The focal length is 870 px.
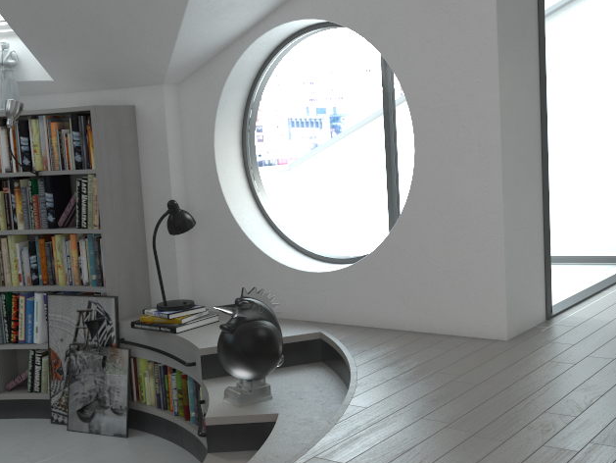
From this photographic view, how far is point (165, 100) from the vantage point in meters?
5.57

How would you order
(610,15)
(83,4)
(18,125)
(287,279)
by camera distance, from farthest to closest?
(610,15) > (18,125) > (287,279) > (83,4)

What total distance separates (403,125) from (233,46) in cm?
3667

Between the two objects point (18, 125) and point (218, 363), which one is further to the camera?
point (18, 125)

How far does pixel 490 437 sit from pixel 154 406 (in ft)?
9.55

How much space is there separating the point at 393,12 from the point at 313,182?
20.8 meters

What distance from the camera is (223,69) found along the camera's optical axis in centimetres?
540

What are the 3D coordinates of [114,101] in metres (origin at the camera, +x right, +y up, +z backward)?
(-1.28, 0.86, -5.83)

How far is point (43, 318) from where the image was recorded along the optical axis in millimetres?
5918

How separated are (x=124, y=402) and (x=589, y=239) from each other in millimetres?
24230

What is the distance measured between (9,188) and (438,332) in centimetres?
306

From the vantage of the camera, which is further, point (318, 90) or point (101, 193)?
point (318, 90)

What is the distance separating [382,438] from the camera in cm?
314

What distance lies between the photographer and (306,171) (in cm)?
2547

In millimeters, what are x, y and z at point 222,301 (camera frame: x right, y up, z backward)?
(-549, -453, -5654)

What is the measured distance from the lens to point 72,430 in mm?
5650

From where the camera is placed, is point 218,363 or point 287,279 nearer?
point 218,363

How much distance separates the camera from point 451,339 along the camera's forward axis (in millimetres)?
4539

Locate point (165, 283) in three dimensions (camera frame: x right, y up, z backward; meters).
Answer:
(-0.93, -0.35, -5.77)

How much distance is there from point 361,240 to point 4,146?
19637mm

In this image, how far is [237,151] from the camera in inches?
225

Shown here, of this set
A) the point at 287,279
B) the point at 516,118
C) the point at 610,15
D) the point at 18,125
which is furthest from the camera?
the point at 610,15

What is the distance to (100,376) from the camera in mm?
5564
